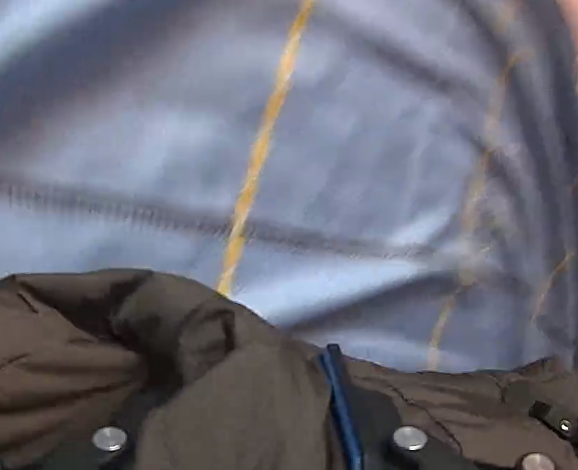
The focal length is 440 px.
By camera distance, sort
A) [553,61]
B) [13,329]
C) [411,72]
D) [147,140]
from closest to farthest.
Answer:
[13,329], [147,140], [411,72], [553,61]

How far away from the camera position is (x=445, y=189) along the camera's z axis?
0.26 m

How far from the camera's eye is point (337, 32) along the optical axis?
0.20 meters

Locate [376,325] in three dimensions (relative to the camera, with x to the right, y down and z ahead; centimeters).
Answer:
(5.1, 5.2, 24.3)

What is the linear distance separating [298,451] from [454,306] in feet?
0.74

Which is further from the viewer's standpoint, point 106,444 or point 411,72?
point 411,72

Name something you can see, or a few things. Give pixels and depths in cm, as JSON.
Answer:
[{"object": "blue sheet", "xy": [116, 79], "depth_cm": 15.2}]

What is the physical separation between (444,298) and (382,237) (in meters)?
0.07

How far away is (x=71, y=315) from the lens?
13.2 centimetres

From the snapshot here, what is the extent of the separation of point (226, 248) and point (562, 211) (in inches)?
12.52

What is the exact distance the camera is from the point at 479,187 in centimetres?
27.4

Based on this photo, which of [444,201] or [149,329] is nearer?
[149,329]

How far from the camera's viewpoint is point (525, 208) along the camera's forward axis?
0.31m

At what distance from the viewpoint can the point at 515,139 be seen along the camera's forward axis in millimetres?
291

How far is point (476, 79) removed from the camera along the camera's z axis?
0.26 metres

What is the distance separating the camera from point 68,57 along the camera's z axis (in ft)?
0.46

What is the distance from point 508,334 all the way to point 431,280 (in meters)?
0.13

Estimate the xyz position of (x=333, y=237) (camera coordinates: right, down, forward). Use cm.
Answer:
(2.2, 0.1, 21.6)
